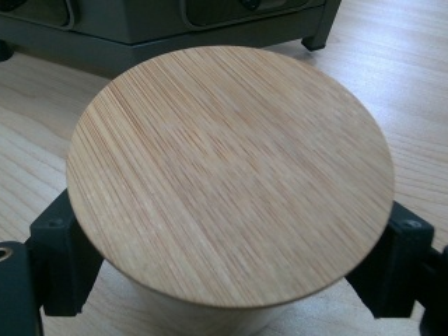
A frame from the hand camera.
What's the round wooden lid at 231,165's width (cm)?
Edge to edge, the round wooden lid at 231,165 spans 6.9 centimeters.

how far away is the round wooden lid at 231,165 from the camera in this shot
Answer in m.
The z-distance from the camera to the round wooden lid at 231,165 is 0.066 meters.

